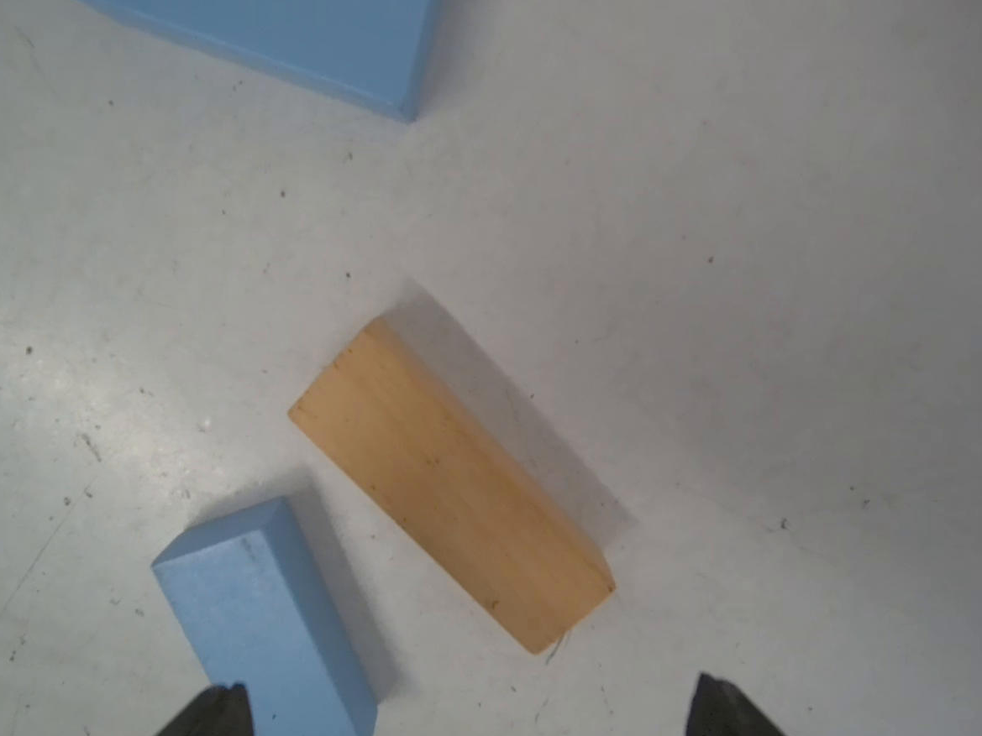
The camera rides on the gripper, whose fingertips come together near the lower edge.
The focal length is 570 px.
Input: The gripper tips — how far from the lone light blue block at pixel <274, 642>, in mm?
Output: 55 mm
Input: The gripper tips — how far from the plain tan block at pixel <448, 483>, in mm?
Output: 40 mm
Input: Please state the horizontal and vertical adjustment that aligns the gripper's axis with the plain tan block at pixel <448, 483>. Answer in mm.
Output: left by 6 mm / up by 21 mm
